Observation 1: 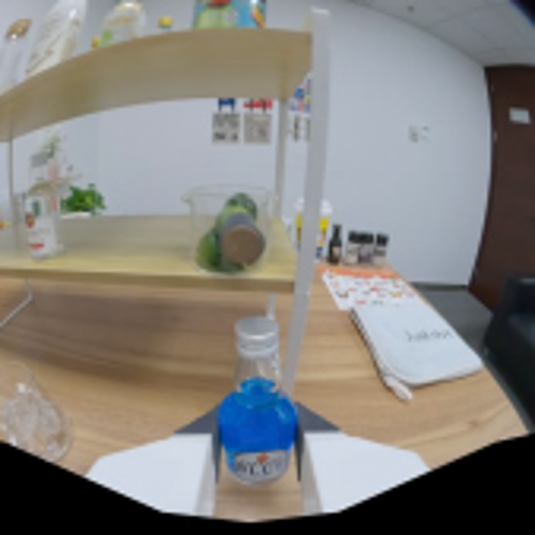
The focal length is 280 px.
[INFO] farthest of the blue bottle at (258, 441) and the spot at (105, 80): The spot at (105, 80).
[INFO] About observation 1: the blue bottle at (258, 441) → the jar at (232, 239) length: 9 cm.
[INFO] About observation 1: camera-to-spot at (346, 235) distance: 213 cm.
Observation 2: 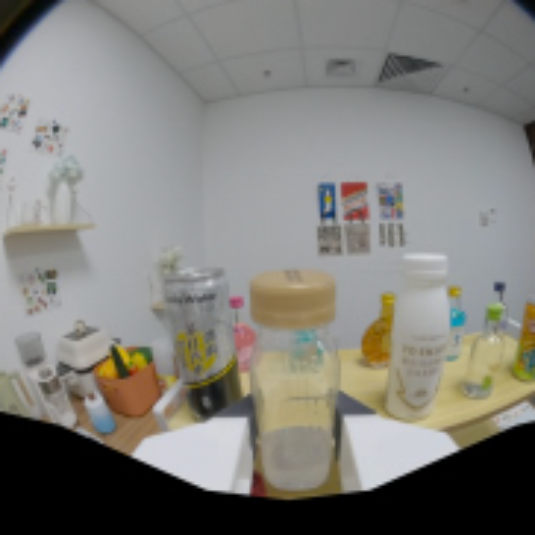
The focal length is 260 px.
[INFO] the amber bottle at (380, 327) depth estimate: 28 cm.
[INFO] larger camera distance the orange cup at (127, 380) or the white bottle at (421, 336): The orange cup.
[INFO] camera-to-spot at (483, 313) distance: 173 cm.
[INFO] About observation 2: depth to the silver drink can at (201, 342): 19 cm.
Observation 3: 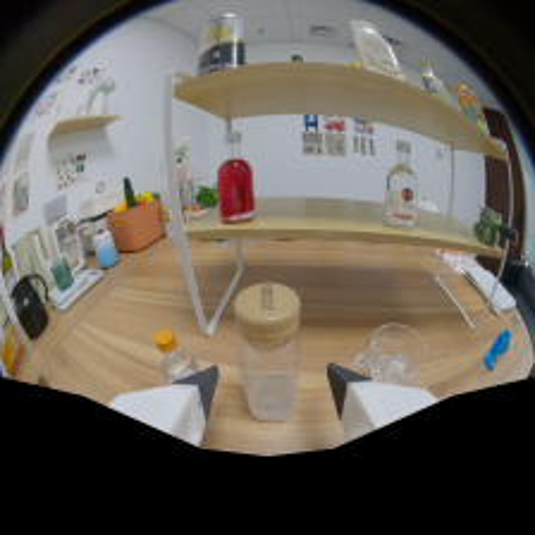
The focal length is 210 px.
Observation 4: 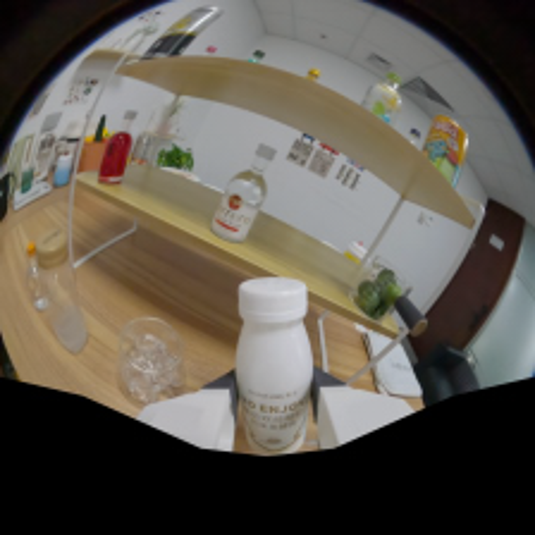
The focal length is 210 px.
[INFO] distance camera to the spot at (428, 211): 174 cm.
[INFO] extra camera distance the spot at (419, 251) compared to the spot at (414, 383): 159 cm.
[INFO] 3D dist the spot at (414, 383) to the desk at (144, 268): 66 cm.
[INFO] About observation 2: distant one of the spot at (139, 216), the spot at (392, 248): The spot at (392, 248).
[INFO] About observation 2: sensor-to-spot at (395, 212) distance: 183 cm.
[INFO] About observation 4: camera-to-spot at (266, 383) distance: 9 cm.
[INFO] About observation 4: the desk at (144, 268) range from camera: 33 cm.
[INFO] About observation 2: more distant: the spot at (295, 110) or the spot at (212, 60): The spot at (295, 110).
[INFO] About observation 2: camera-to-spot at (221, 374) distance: 20 cm.
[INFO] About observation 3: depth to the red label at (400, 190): 17 cm.
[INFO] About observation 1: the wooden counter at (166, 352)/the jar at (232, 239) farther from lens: The wooden counter.
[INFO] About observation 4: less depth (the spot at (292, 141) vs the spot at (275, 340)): The spot at (275, 340).
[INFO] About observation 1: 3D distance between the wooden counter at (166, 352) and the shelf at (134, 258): 17 cm.
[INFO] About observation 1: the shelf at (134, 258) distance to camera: 21 cm.
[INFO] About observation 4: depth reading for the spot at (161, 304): 29 cm.
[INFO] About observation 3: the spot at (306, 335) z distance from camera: 28 cm.
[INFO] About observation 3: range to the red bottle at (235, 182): 20 cm.
